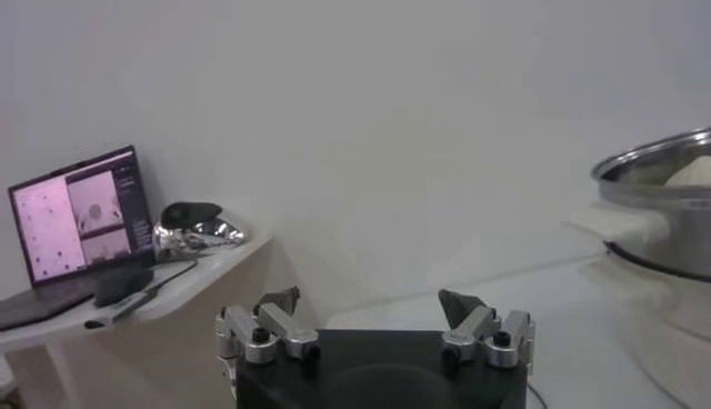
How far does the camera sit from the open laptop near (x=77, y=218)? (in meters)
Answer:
0.83 meters
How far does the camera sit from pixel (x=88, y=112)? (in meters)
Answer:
0.81 meters
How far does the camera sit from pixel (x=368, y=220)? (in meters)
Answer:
0.74 meters
